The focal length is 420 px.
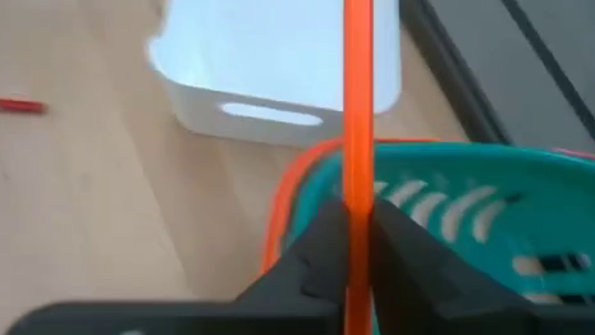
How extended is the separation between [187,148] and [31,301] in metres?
0.122

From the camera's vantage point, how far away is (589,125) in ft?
5.255

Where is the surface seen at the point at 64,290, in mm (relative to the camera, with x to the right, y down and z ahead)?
(-130, 69, 241)

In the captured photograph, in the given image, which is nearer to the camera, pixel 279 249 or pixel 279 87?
pixel 279 249

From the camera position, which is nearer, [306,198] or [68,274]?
[306,198]

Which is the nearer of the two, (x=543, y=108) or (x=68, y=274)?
(x=68, y=274)

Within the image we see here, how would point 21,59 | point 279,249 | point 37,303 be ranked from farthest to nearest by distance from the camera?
point 21,59, point 37,303, point 279,249

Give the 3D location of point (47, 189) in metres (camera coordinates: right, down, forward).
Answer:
(-0.149, 0.013, 0.257)

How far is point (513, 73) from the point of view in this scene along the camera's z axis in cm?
154.4

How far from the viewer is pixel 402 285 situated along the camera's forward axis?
0.073m

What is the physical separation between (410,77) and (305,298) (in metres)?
0.309

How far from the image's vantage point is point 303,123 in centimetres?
25.7

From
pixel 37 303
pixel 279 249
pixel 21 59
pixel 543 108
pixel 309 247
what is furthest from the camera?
pixel 543 108

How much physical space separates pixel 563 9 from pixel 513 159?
78.39 inches

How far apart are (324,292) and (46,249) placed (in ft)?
0.778

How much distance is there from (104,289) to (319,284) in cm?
21.9

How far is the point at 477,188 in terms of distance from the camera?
0.856ft

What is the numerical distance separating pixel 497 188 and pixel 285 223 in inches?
5.87

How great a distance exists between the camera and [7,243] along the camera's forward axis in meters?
0.243

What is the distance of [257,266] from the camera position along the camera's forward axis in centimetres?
26.9

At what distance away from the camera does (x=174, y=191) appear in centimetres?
27.2

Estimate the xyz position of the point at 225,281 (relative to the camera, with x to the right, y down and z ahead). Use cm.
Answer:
(-4.4, 7.0, 26.1)

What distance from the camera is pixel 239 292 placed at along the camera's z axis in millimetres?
261
